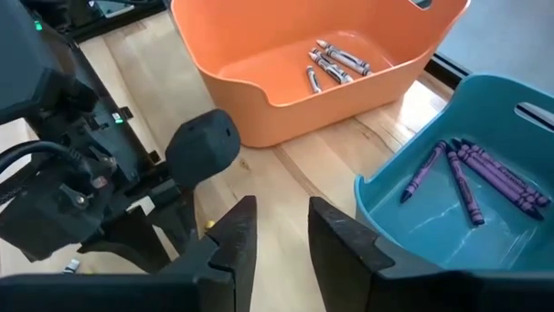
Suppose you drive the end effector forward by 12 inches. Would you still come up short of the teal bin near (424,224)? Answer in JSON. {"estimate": false}
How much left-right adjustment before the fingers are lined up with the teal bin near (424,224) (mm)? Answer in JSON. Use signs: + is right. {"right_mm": 143}
